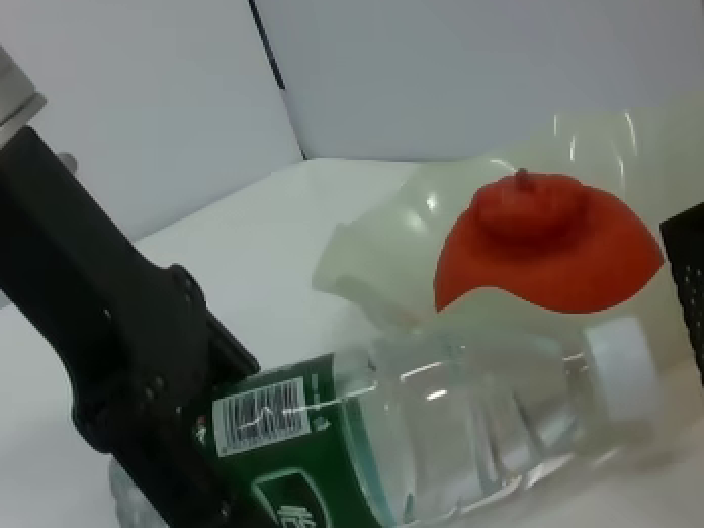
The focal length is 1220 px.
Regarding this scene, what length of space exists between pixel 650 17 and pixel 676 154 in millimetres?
89

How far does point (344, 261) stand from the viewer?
517 millimetres

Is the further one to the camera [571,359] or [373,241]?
[373,241]

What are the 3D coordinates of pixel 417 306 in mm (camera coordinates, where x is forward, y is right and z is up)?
(513, 27, -18)

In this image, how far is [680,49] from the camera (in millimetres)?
604

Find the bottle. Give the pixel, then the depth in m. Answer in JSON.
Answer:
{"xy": [433, 440], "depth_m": 0.373}

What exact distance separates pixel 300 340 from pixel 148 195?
32.6 centimetres

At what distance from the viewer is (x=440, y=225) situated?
57.2 cm

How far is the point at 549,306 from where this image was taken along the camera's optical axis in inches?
17.41

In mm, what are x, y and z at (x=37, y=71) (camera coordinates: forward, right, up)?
(831, -215, 132)

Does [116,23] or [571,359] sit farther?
[116,23]

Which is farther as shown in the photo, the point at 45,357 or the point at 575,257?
the point at 45,357

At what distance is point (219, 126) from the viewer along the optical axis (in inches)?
35.58

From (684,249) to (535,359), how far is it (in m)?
0.11

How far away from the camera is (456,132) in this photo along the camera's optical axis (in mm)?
779

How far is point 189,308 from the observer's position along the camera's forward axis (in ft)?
1.29

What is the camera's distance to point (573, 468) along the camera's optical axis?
1.347 feet

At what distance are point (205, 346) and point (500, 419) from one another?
97mm
